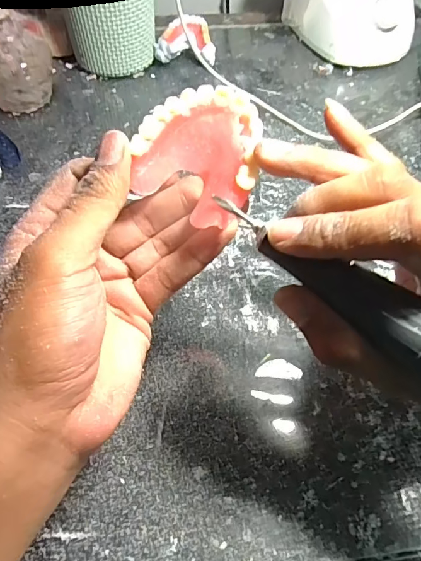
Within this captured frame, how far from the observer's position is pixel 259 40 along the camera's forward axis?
1.614ft

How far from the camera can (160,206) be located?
0.192 meters

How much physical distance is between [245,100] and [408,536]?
0.757 feet

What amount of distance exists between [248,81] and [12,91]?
237mm

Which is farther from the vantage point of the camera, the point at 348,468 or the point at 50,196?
the point at 348,468

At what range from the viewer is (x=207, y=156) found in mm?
186

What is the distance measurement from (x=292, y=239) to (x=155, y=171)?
74 mm

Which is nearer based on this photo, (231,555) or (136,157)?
(136,157)

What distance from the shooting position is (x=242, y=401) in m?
0.245

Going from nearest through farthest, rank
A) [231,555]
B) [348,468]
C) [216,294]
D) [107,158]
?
[107,158] < [231,555] < [348,468] < [216,294]

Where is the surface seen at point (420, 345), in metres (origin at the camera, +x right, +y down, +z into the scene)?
(0.073, 0.023, 0.142)

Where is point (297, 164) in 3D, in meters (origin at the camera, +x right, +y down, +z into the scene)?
(0.036, -0.047, 0.166)

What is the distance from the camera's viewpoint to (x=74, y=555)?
20.0cm

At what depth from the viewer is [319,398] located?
0.813 ft

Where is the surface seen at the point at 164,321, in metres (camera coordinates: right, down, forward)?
(-0.031, 0.027, 0.274)

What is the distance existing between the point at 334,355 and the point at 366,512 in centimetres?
11.5

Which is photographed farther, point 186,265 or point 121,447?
point 121,447

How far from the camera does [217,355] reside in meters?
0.261

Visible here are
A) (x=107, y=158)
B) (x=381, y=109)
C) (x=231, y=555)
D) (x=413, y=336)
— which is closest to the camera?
(x=413, y=336)

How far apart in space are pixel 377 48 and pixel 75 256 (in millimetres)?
443

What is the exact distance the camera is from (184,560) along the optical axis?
0.661ft

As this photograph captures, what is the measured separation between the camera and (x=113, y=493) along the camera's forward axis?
0.215m

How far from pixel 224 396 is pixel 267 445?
3.7cm
